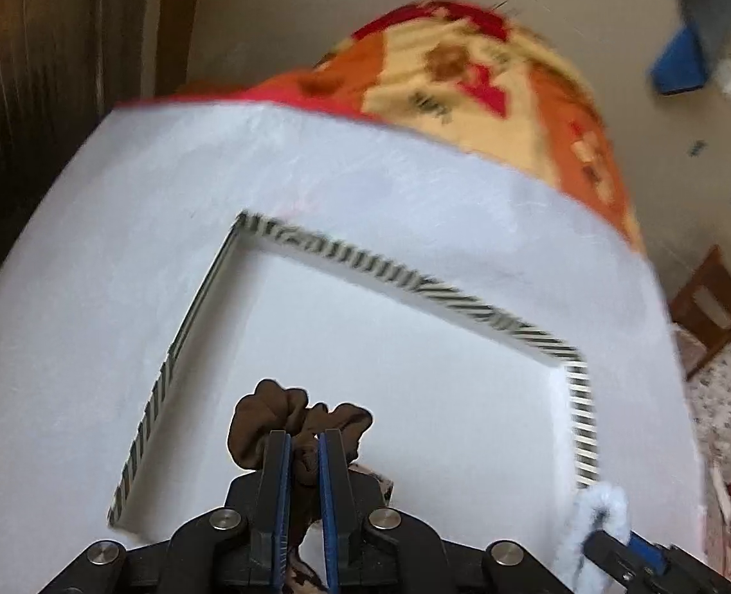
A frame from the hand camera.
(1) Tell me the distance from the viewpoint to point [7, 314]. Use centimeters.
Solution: Point [7, 314] sits about 18.5 cm away.
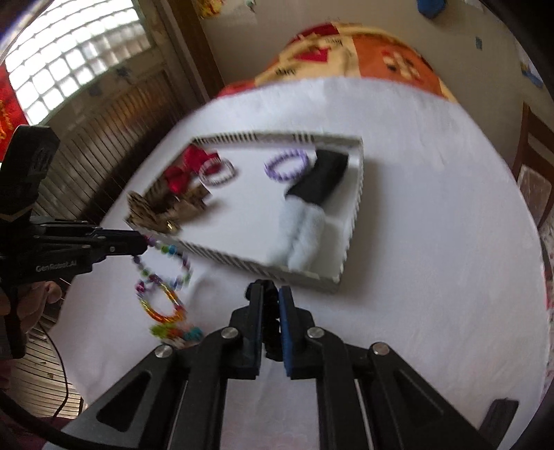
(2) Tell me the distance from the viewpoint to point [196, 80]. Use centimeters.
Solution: Point [196, 80] sits about 63.1 cm away.
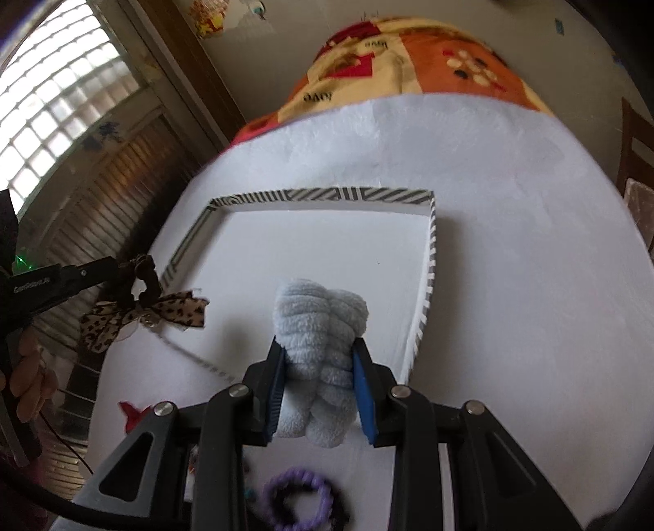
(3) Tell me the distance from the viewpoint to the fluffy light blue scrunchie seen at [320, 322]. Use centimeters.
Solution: The fluffy light blue scrunchie seen at [320, 322] sits about 10.8 cm away.
